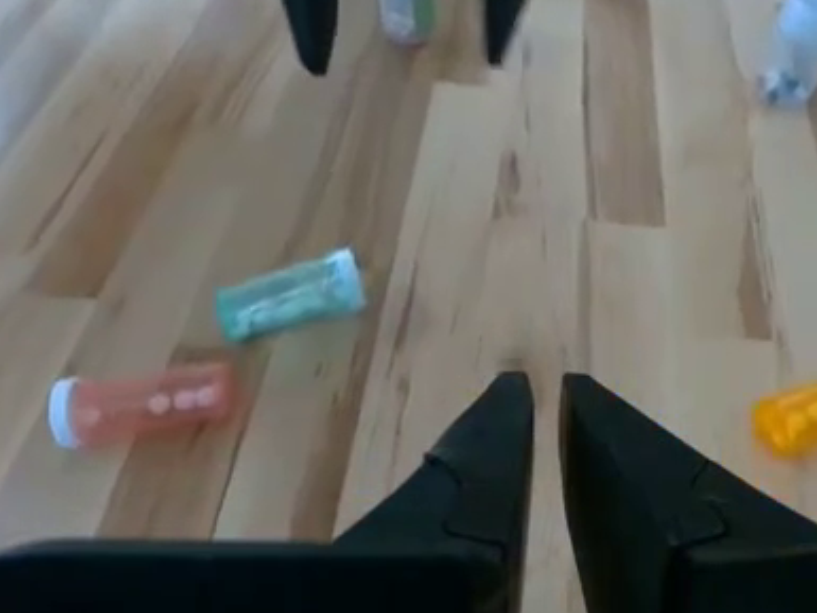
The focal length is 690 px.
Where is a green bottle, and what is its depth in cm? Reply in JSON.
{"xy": [287, 298], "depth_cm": 29.7}
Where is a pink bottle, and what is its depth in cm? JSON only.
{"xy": [145, 404], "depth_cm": 27.1}
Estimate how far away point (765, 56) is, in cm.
42.9
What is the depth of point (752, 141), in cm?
38.2
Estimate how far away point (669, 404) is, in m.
0.286
